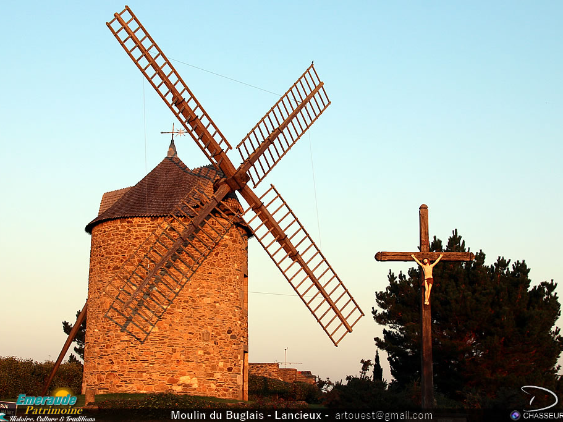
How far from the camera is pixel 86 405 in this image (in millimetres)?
16513

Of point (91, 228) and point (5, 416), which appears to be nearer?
point (5, 416)

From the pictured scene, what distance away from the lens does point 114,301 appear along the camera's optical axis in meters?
18.4

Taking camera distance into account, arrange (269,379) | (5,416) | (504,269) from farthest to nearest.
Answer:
(269,379)
(504,269)
(5,416)

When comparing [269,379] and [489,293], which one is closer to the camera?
[489,293]

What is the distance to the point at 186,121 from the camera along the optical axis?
59.0 ft

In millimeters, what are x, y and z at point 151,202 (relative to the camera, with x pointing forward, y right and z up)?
(19097, -3593, 222)

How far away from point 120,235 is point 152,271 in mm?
1835

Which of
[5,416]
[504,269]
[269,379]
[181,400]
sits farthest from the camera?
[269,379]

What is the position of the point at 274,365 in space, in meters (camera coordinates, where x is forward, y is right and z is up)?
(30.66, -0.33, -6.88)

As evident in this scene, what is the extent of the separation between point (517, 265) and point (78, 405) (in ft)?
43.5

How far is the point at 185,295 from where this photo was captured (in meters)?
18.5

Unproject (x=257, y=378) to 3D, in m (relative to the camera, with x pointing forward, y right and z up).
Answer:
(25.63, -0.90, -6.23)

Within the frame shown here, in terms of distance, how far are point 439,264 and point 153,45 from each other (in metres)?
10.4

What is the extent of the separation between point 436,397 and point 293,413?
349cm

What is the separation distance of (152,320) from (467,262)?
975 cm

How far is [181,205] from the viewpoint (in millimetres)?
18338

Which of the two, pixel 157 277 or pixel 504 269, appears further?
pixel 504 269

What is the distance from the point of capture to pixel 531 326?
64.5 feet

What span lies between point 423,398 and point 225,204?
843 centimetres

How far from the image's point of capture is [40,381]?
2265 centimetres

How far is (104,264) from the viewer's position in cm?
1897

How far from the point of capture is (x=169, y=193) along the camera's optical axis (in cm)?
1944
